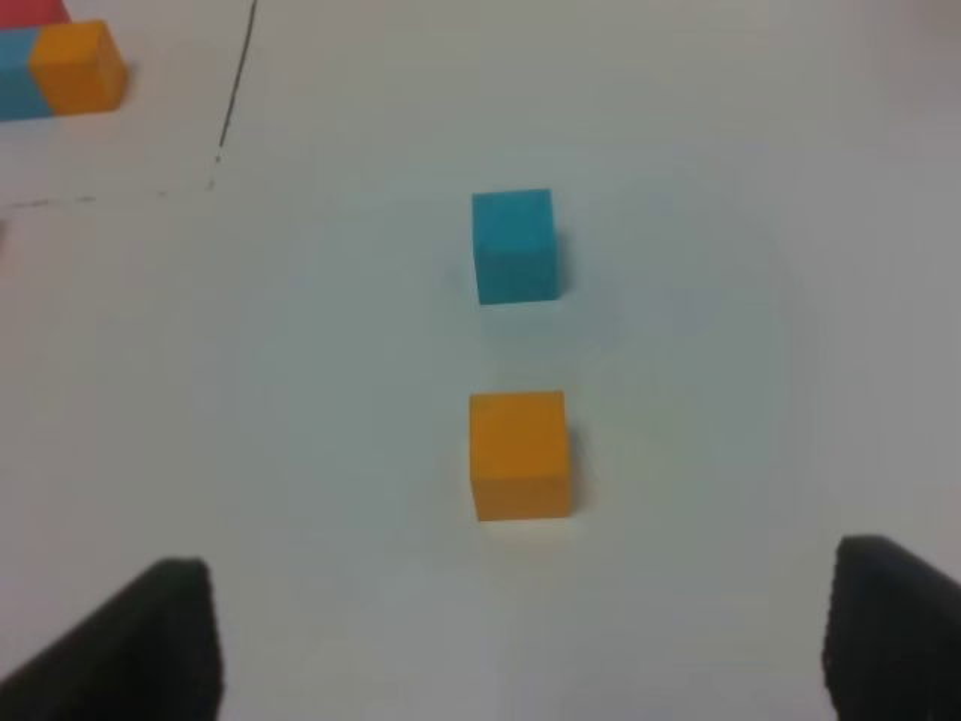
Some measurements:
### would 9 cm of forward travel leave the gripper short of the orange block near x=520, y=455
Yes

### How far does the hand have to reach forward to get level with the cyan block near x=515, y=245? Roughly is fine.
32 cm

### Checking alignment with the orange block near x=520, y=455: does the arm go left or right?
Right

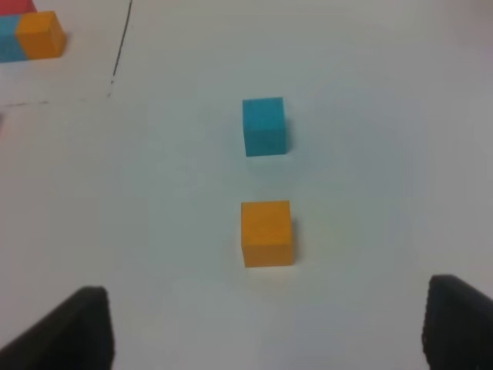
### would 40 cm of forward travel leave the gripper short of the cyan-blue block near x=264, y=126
No

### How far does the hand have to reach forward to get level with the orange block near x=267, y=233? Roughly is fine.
22 cm

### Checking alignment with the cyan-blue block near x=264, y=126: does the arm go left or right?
Right

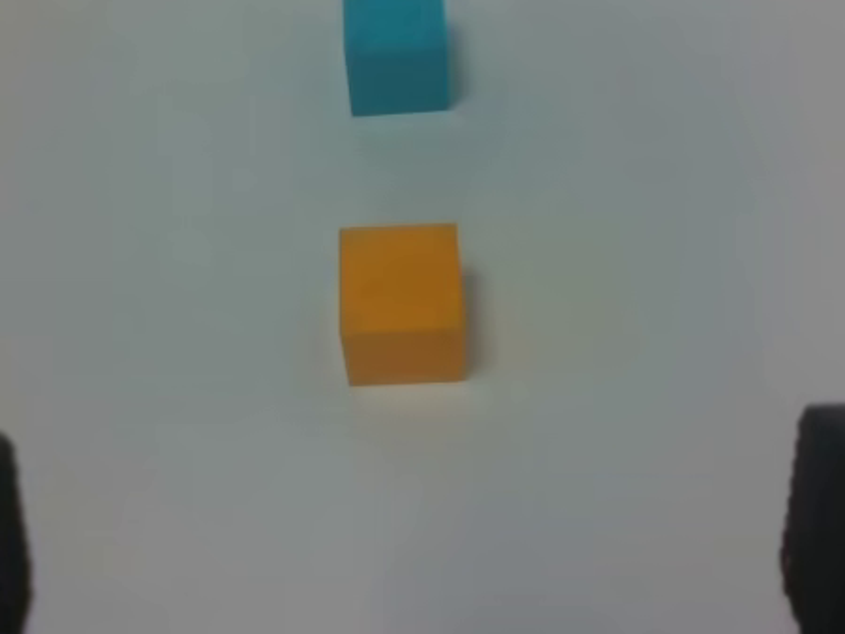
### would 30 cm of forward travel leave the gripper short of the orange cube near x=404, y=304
No

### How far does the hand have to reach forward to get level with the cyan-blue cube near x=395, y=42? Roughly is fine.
32 cm

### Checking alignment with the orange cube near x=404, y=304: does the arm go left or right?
Right

